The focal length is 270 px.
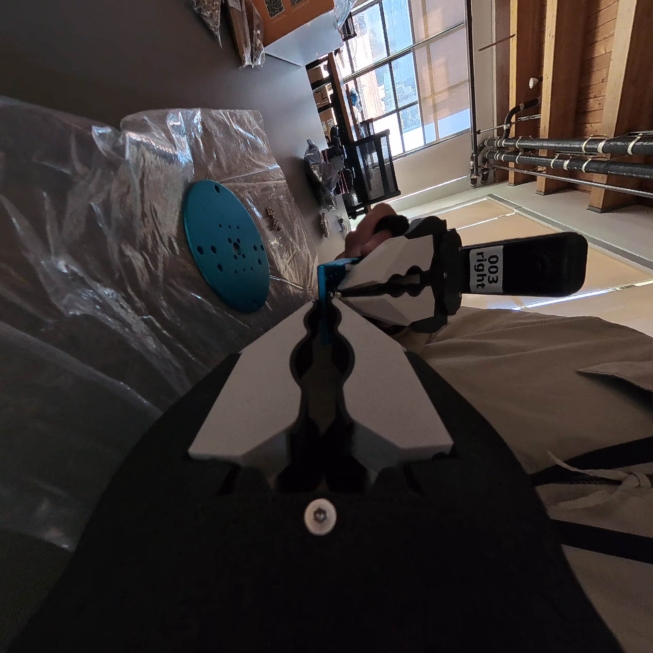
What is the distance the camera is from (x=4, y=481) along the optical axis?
0.198 feet

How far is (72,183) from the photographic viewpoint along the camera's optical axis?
0.09m

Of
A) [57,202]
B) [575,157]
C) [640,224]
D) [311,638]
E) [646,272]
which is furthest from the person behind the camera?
[575,157]

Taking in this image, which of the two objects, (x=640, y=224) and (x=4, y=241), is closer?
(x=4, y=241)

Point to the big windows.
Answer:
[406, 88]

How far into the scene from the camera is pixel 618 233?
8.774 ft

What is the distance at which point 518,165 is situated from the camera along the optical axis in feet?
14.90

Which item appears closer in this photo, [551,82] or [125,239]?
[125,239]

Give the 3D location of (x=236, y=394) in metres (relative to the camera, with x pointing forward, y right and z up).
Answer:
(0.079, -0.026, -0.020)

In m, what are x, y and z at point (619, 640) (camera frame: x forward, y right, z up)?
(0.164, 0.176, -0.188)

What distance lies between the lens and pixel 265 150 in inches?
10.09

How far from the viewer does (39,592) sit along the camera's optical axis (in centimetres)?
6.2

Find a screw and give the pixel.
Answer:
(337, 294)

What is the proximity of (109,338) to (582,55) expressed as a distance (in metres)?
5.46

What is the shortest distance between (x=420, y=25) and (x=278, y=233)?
6820 mm

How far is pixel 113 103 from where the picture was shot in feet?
0.36

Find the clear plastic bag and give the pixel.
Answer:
[106,194]

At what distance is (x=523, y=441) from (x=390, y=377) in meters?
0.26

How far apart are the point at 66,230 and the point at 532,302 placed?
312.7 centimetres

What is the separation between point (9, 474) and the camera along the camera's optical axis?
0.06 metres
